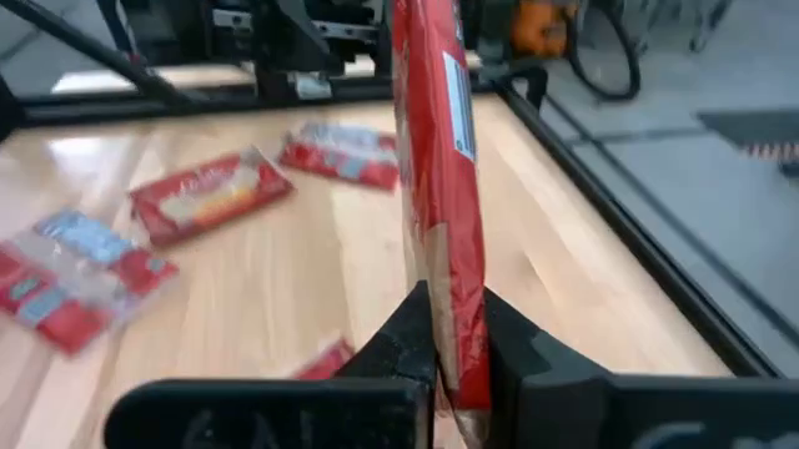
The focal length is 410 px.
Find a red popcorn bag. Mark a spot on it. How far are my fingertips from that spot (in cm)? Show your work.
Where the fingertips would meet: pixel (440, 296), depth ≈ 10.9 cm
Red popcorn bag: pixel (197, 198), depth ≈ 43.3 cm
Forward = object depth - fingertip depth = 43.3 - 10.9 = 32.4 cm
Right of the fingertips ≈ -22.9 cm
Down from the fingertips ≈ -4.9 cm
Distance = sqrt(forward^2 + right^2 + down^2) = sqrt(32.4^2 + (-22.9)^2 + (-4.9)^2) = 40.0 cm
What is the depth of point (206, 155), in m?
0.513
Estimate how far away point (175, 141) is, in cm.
53.2
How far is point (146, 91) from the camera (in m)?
0.545
